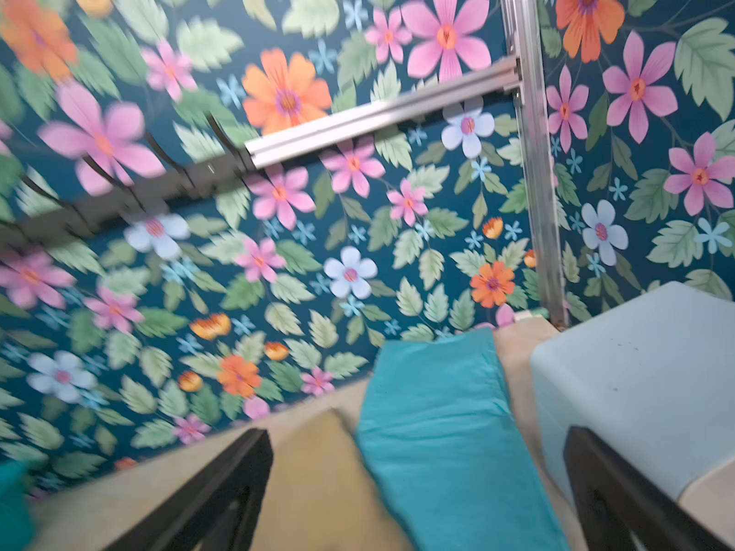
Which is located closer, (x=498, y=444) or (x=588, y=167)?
(x=498, y=444)

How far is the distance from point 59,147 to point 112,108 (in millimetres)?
89

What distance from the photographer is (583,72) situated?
1.096 ft

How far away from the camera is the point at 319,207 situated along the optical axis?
0.485m

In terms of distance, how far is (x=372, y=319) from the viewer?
556mm

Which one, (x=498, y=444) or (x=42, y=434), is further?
(x=42, y=434)

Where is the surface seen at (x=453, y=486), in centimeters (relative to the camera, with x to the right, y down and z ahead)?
(9.1, 20.4, 31.5)

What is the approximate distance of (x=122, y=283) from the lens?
1.744 feet

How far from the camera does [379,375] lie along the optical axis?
502 mm

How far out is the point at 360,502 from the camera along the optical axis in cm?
31.8

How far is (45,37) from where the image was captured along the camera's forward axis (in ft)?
1.343

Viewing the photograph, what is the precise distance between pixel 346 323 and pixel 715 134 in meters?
0.505

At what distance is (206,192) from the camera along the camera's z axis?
47.4 centimetres

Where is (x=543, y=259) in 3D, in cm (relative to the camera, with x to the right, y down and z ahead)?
(30.2, -2.6, 49.4)

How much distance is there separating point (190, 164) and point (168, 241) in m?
0.131

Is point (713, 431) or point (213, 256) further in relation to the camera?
point (213, 256)

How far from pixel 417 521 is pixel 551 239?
1.373ft

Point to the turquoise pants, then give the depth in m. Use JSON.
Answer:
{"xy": [442, 429], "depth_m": 0.369}
